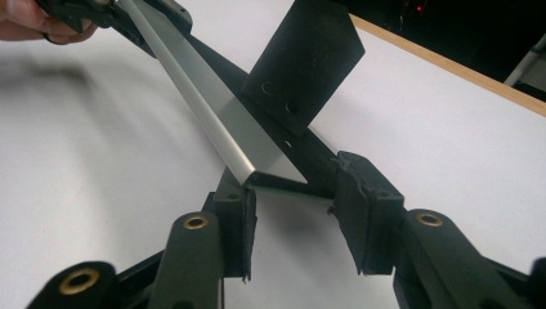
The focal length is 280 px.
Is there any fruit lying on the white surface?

No, there is no fruit on it.

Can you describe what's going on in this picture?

Two dark gripper jaws reach in from the bottom of the view, around the end of a long object with a silver strip and dark parts. A flat black piece with an angled end sticks up from the object. Part of a hand is visible at the upper left, and a white surface lies below.

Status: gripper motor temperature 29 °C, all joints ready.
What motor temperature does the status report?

The status reports a gripper motor temperature of 29 °C.

Distance of the surface at x=205, y=164 from the lens, in centimeters? Number only.

20.9

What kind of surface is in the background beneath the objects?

It is a plain white surface, like a tabletop, with a light brown edge at the upper right.

For my depth test, please say which of the surface at x=155, y=131 and the surface at x=205, y=220 is the farther object.

surface at x=155, y=131

For the log: distance between the surface at x=155, y=131 and the plate at pixel x=213, y=110, in centimeters? Number only.

15.0

What depth would a depth sensor at the camera report for the plate at pixel x=213, y=110, in centimeters? Number only.

9.4

